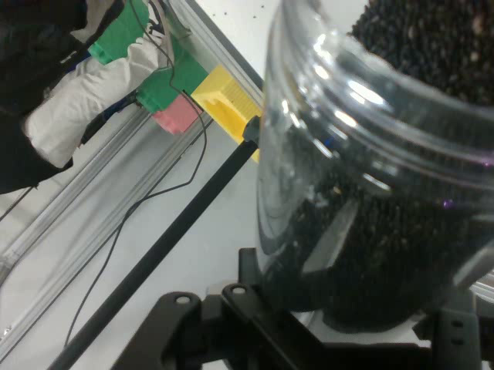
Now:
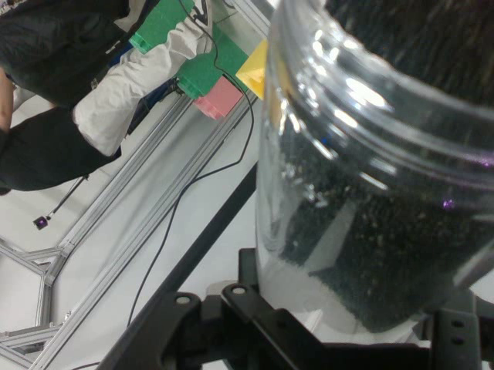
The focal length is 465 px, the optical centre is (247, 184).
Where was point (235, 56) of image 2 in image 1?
[194, 75]
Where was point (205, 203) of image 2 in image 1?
[158, 218]
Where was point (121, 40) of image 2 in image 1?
[77, 51]
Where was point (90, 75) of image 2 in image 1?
[43, 84]
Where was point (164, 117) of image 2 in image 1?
[121, 128]
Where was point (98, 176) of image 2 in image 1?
[49, 185]
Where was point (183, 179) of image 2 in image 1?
[137, 192]
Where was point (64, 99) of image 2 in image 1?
[13, 106]
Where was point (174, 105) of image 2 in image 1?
[131, 118]
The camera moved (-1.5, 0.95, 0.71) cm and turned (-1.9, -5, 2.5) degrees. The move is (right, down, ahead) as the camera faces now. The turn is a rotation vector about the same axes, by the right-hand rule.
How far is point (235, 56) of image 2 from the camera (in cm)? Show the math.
In image 1: (194, 75)
Lens distortion: small
Corrected for the turn = (194, 75) rotated by (1.9, 5, -2.5) degrees = (229, 61)
Disparity in x = 229 - 235 = -6 px, too small to triangulate
Depth by eye ≈ 201.0 cm
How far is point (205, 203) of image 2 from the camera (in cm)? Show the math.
In image 1: (158, 218)
Lens distortion: small
Corrected for the turn = (158, 218) rotated by (1.9, 5, -2.5) degrees = (201, 205)
Disparity in x = 201 - 205 = -4 px, too small to triangulate
Depth by eye ≈ 180.1 cm
